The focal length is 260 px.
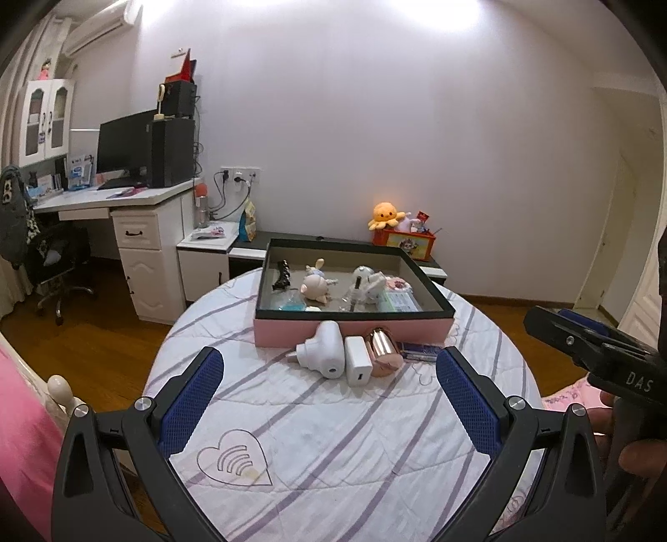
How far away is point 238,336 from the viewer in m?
0.327

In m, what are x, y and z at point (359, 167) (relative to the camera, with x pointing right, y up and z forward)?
(0.191, 0.629, 1.412)

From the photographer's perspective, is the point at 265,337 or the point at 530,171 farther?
the point at 530,171

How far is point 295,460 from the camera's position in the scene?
188 mm

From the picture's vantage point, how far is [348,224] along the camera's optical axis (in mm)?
1575

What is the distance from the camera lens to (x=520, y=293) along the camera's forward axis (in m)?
1.892

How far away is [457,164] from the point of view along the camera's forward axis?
1393 mm

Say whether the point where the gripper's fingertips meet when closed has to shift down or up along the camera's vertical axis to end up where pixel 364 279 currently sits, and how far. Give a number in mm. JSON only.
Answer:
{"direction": "up", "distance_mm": 26}

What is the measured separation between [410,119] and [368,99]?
10.91 inches

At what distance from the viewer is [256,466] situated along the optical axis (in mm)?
175

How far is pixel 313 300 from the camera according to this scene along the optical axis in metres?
0.421

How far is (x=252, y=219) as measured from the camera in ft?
4.579

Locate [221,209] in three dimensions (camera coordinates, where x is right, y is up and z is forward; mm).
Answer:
(-663, 406, 1476)

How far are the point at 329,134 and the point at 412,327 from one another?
1313 millimetres

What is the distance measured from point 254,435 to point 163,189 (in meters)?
1.283

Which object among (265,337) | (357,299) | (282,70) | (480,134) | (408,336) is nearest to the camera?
(265,337)

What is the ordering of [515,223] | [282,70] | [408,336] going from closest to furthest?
[408,336] < [282,70] < [515,223]

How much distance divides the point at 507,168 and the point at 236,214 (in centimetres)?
188.7

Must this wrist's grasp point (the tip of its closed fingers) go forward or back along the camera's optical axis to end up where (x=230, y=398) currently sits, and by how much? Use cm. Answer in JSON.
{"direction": "forward", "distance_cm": 10.7}

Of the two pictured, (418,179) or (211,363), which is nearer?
(211,363)

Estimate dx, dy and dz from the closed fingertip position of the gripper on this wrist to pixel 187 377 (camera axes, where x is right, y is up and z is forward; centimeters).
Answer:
(-5.1, -0.3, -5.1)

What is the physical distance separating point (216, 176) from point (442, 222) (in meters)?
1.479

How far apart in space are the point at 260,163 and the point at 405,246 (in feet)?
3.190

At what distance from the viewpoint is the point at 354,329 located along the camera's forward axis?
321mm

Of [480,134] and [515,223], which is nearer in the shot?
[480,134]

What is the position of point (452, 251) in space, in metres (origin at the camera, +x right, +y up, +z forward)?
(0.899, 0.165, 1.684)

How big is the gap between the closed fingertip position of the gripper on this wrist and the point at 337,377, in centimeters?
17.8
